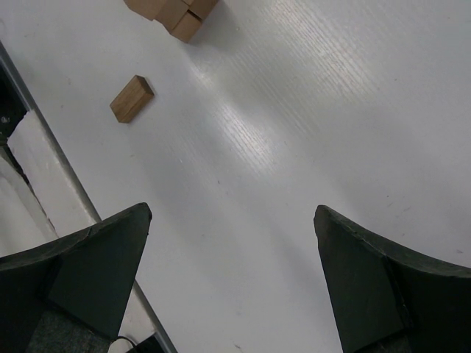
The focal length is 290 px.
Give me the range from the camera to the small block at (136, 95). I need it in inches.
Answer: 14.0 in
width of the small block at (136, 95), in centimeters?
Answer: 3.2 cm
